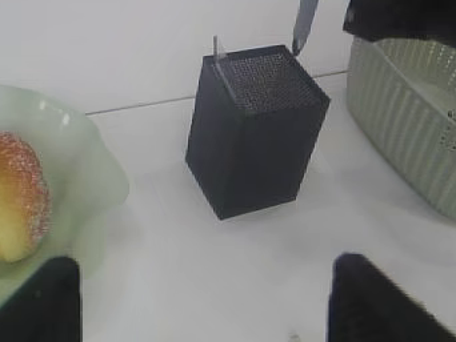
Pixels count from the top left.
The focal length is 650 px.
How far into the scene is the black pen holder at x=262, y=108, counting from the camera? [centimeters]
44.7 cm
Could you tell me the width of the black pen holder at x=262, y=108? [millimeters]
95 mm
